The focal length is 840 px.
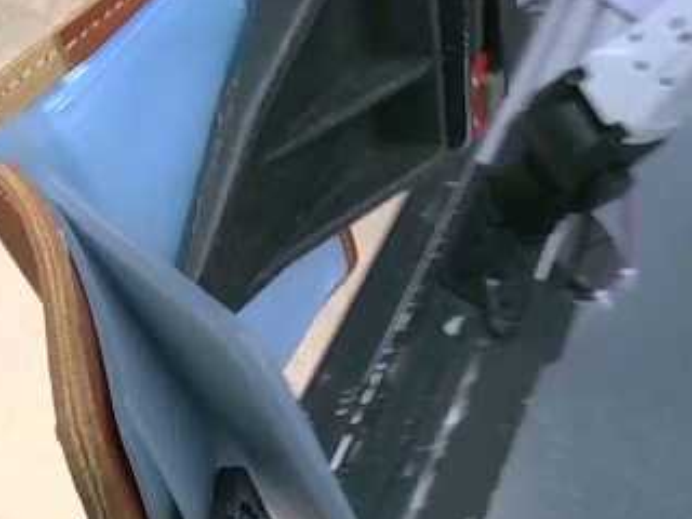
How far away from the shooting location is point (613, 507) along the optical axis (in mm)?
617

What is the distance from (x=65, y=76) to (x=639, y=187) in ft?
2.346

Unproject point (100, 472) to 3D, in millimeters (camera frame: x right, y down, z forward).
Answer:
(-26, 23, 87)

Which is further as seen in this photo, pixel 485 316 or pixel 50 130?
pixel 485 316

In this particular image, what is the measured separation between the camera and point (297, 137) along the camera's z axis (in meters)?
0.171

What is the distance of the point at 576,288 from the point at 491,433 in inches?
6.08

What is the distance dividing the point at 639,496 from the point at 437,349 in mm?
182

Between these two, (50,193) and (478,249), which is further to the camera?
(478,249)

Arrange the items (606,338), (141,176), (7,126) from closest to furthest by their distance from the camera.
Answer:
(7,126) → (141,176) → (606,338)

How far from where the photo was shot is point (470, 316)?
2.134ft

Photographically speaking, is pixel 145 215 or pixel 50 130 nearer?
pixel 50 130

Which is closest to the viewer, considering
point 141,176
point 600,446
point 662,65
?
point 141,176

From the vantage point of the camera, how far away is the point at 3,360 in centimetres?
50.4

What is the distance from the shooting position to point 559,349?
66.5cm

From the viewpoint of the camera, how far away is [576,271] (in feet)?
2.296

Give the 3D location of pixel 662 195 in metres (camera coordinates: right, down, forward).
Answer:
(0.276, -0.054, 0.788)

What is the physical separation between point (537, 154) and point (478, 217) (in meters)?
0.087

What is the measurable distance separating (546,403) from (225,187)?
0.522 meters

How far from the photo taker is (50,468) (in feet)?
1.589

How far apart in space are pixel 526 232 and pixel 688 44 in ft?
0.633

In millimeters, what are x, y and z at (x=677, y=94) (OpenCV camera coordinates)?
(200, -99, 553)

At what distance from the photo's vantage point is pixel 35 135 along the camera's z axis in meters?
0.126

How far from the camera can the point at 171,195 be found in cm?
15.6
